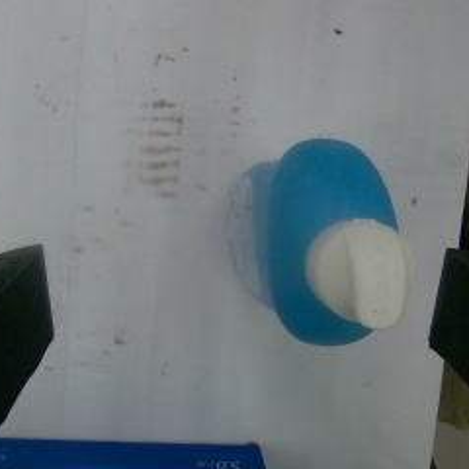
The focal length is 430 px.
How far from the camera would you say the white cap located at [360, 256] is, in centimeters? 12.9
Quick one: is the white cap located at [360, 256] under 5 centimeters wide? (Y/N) Y
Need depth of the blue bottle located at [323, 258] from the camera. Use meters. 0.138
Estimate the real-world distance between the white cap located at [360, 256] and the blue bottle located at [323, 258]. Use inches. 0.5
